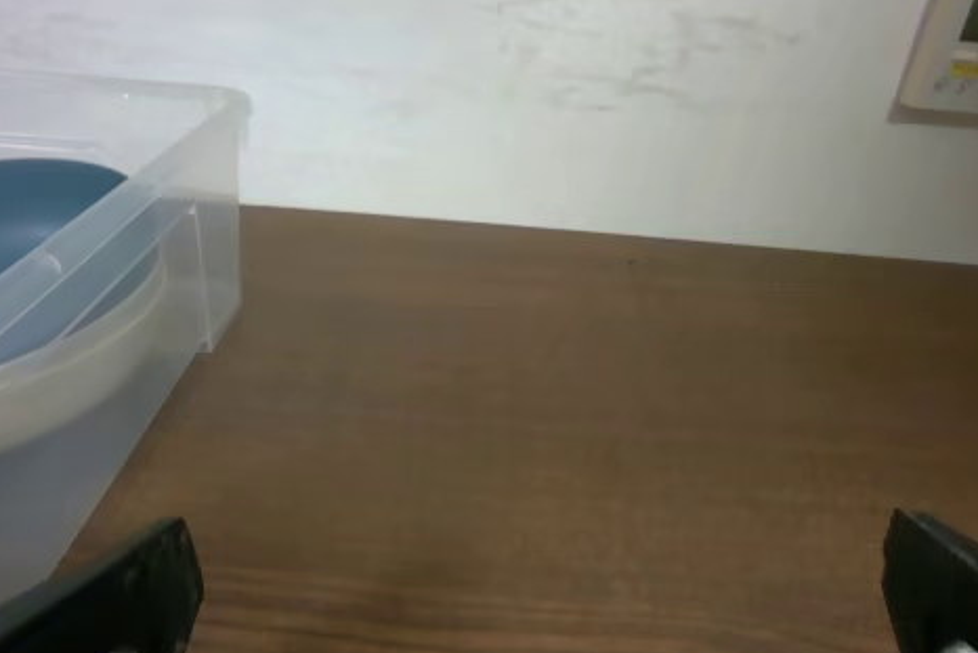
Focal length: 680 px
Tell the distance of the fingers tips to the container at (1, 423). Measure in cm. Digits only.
22.3
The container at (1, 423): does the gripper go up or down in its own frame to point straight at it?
down
